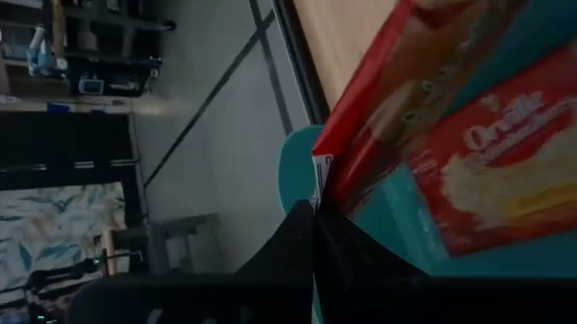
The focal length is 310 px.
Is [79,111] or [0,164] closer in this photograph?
[0,164]

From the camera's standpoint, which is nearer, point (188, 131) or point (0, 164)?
point (188, 131)

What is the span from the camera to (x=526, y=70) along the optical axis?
20.8 cm

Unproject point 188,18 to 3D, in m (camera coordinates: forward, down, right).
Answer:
(2.925, -1.355, -0.945)

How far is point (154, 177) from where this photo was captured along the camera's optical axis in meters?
4.02

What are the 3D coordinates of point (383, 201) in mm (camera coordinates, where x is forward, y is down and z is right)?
(295, 37, 90)

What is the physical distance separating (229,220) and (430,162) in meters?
2.33

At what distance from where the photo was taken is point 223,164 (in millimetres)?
2502

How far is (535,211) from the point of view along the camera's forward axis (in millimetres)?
208

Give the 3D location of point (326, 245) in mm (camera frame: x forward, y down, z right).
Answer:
(79, 21, 10)

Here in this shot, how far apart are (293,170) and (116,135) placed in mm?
4844

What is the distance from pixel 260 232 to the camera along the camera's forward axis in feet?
6.96

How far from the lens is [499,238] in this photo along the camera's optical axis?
8.90 inches

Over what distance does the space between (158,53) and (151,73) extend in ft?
0.85

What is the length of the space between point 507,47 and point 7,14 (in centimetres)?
513.4

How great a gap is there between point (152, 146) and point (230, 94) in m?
2.21

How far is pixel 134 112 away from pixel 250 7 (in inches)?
133.99

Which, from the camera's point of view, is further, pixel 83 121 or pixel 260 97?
pixel 83 121

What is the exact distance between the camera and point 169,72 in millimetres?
3442

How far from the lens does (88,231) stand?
3830mm

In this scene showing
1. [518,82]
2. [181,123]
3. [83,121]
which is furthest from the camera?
[83,121]

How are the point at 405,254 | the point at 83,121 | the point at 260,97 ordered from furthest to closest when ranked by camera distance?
1. the point at 83,121
2. the point at 260,97
3. the point at 405,254

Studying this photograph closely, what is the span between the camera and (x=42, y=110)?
4108 mm
